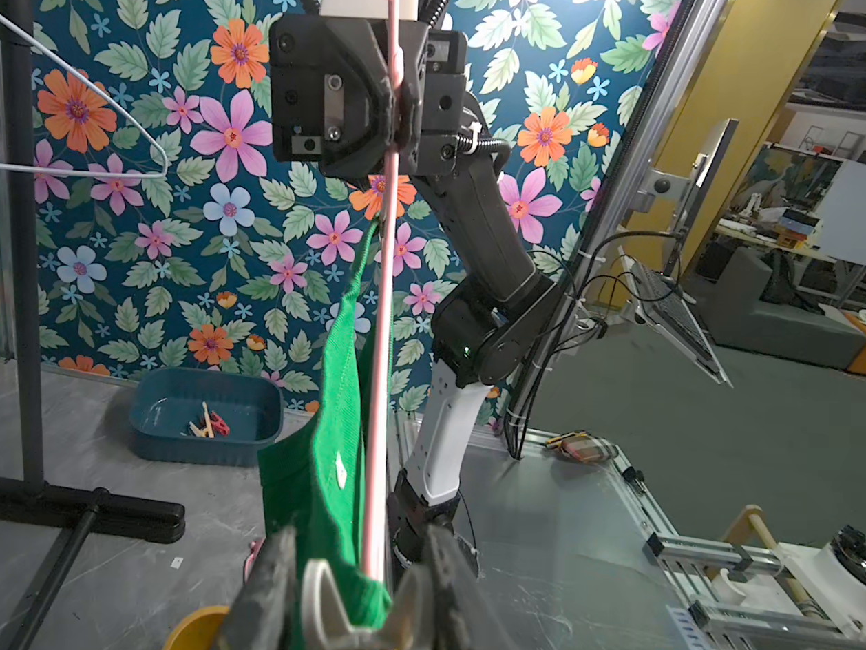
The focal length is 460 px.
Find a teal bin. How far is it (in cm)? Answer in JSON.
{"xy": [175, 389], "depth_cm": 87.3}
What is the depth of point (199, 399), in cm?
88.2
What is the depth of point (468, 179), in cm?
40.3
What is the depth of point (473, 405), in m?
0.562
